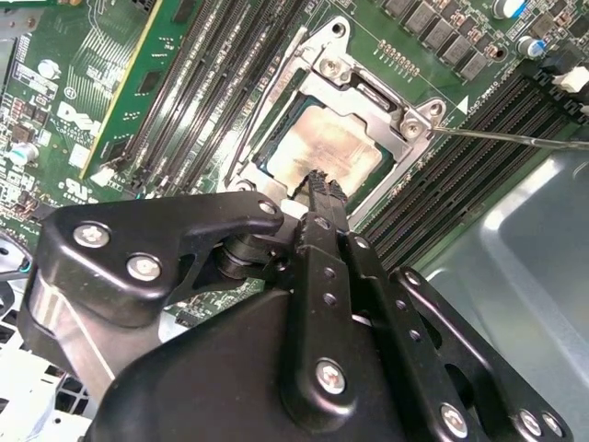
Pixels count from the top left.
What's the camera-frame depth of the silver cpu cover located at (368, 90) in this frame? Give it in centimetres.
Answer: 15.6cm
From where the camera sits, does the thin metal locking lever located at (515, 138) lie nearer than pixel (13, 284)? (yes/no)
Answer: Yes
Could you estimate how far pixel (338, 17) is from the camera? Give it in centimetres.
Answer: 14.3cm
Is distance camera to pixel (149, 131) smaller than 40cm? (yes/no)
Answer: Yes
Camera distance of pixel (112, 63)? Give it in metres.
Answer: 0.154m
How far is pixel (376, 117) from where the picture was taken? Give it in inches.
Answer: 6.3in
